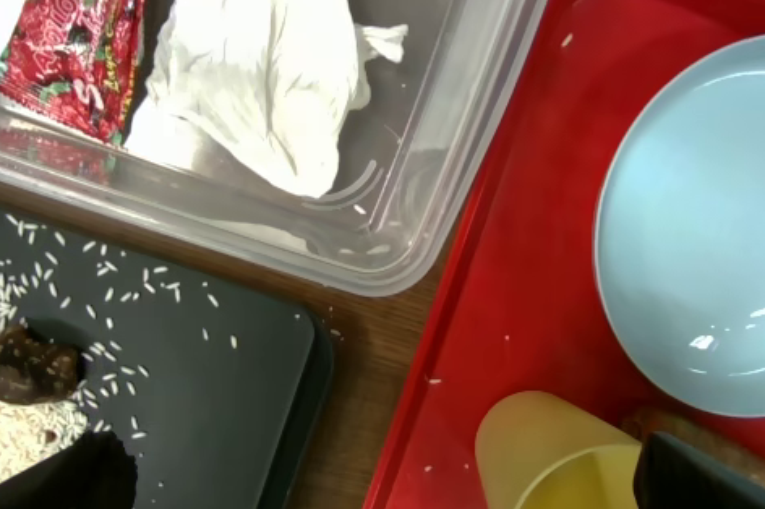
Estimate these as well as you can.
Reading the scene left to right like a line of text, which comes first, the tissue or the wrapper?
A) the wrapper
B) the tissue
A) the wrapper
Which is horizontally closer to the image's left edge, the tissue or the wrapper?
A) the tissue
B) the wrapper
B) the wrapper
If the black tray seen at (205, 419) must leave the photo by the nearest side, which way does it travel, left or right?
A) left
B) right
A) left
